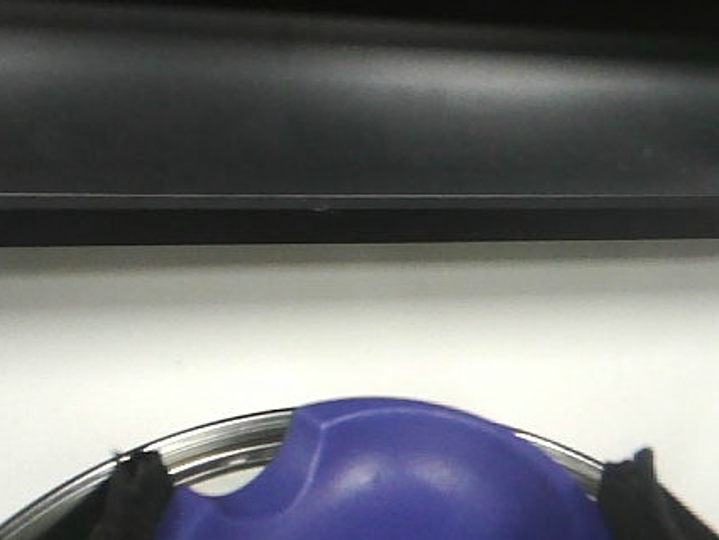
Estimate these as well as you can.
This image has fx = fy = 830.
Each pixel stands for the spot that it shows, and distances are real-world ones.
Euclidean distance the spot at (266, 131) to the spot at (570, 303) - 8.0 inches.
Euclidean distance the spot at (351, 385) to the spot at (98, 405) - 5.0 inches.
Euclidean distance the spot at (185, 90) to the spot at (44, 253) - 4.2 inches.
farther one between the spot at (266, 131) and the spot at (570, 303) - The spot at (570, 303).
